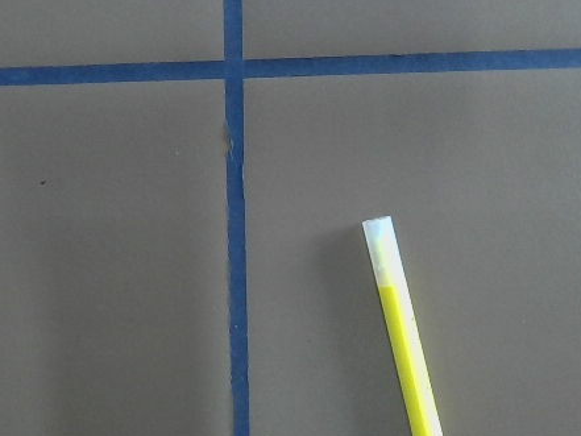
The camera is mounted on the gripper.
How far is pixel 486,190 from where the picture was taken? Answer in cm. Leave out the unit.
33.7
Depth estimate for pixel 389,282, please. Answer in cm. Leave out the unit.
33.3
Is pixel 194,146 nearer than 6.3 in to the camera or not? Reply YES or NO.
NO
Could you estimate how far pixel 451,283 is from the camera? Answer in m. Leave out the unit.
0.341
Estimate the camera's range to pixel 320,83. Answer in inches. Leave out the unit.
13.1
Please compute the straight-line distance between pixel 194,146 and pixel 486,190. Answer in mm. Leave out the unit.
162
